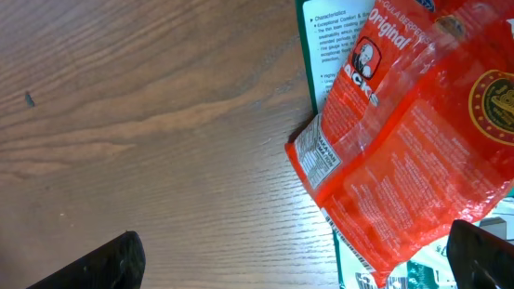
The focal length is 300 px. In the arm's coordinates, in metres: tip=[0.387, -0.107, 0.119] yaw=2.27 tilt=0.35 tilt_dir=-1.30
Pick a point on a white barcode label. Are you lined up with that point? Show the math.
White barcode label: pixel (319, 158)
Going straight down, the gripper lands at: (330, 172)
Gap right in the picture ≈ -0.008 m
Gap up in the picture ≈ 0.004 m
Picture right, in the arm's axes = (cos(yaw), sin(yaw)) = (cos(2.27), sin(2.27)) = (-0.644, 0.765)
Picture up, in the arm's axes = (-sin(yaw), cos(yaw)) = (-0.765, -0.644)
Move = gap right × picture right + gap up × picture up = -0.008 × (-0.644, 0.765) + 0.004 × (-0.765, -0.644) = (0.002, -0.009) m
Target = tip + move = (0.387, -0.107) + (0.002, -0.009) = (0.389, -0.116) m
Length of the move = √(0.002² + (-0.009)²) = 0.009 m
Lined up (within 0.02 m)? 0.009 < 0.02, so yes
